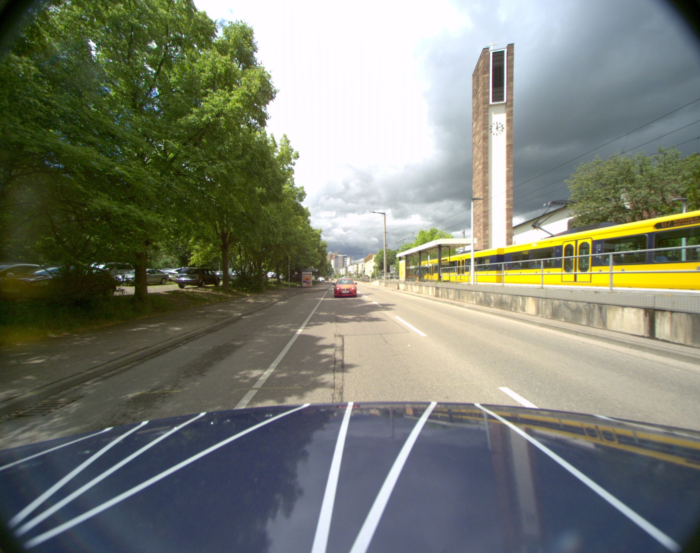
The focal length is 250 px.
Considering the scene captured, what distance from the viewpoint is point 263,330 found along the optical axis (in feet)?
26.7

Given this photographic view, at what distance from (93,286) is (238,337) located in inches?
238

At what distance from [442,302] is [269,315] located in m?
8.87

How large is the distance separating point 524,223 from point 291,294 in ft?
210

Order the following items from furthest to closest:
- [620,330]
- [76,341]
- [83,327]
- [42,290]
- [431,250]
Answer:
[431,250], [42,290], [83,327], [76,341], [620,330]

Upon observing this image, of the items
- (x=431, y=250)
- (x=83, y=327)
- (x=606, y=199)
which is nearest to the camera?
(x=83, y=327)

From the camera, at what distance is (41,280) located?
9.15 meters

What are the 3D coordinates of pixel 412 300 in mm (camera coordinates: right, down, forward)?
(3882, 1326, 15636)

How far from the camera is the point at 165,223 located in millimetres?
7515

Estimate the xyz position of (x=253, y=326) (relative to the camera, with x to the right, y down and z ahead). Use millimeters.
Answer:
(-3521, 1694, 8864)

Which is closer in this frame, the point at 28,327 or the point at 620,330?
the point at 620,330

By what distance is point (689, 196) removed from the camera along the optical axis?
1415cm

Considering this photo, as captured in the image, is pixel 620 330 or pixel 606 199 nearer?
pixel 620 330

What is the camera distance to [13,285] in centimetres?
860

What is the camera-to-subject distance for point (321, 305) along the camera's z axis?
14359 millimetres

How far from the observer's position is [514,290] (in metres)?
8.73

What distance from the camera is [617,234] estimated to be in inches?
399

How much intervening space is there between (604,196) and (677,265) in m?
11.5

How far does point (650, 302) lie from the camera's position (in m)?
5.00

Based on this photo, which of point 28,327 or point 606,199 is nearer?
point 28,327

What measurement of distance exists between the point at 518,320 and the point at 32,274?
17.9 metres

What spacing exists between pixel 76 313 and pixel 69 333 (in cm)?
200

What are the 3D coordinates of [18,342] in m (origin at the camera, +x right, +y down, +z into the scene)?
(-7.53, 1.43, 5.56)
